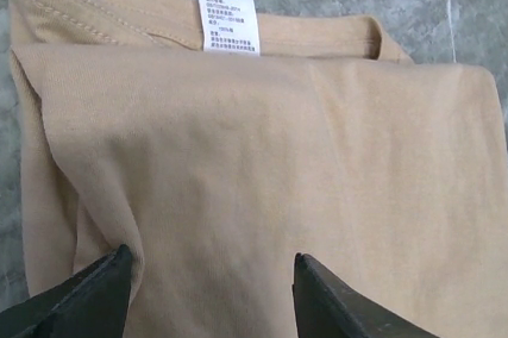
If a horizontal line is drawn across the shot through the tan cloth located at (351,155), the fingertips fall below it.
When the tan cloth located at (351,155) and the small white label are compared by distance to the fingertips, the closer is the tan cloth.
